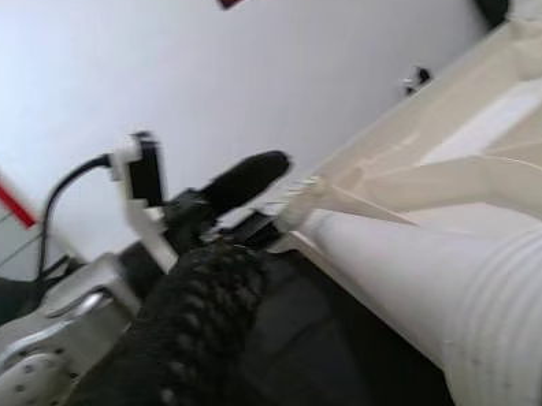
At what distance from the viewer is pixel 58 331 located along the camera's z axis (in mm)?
317

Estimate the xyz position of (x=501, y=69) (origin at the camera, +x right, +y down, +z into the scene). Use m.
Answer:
(0.205, -0.119, 0.485)

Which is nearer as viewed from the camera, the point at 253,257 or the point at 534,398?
the point at 534,398

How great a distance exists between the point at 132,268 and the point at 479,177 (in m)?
0.22

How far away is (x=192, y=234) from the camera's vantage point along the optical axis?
35.4 centimetres

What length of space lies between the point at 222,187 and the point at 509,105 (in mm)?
240

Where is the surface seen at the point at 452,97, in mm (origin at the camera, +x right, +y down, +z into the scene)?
(159, -92, 482)

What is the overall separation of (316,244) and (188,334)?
0.882 feet

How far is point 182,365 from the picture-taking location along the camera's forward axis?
0.07m

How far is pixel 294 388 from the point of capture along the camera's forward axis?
0.977ft

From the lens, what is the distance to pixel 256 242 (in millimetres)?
411

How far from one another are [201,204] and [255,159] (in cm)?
5.7

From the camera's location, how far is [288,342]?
13.20 inches

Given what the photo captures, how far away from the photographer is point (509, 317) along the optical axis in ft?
0.23

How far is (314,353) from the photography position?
0.32 m

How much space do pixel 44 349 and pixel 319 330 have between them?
0.506 ft

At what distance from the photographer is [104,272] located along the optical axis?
0.34 meters

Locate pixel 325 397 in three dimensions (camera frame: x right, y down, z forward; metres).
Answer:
(0.028, 0.101, 0.281)

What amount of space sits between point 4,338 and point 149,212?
10.7cm
